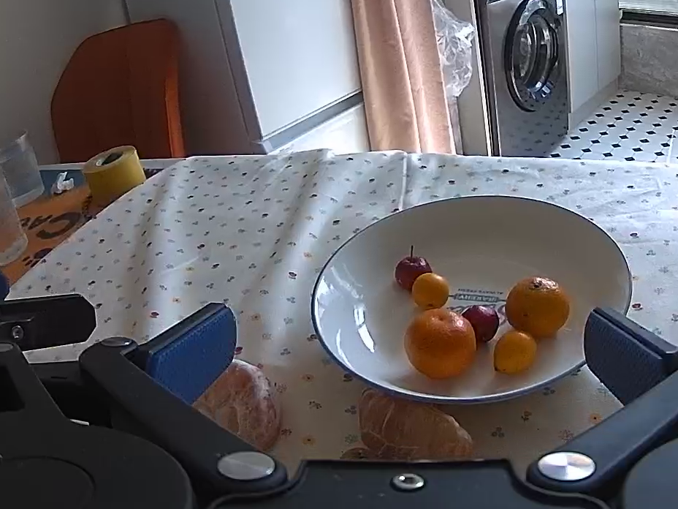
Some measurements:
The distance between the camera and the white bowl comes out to 42.1 centimetres.
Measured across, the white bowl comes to 20.4 centimetres.
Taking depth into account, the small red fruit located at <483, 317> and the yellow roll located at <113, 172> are 52.4 centimetres apart.
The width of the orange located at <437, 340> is 4.1 centimetres.
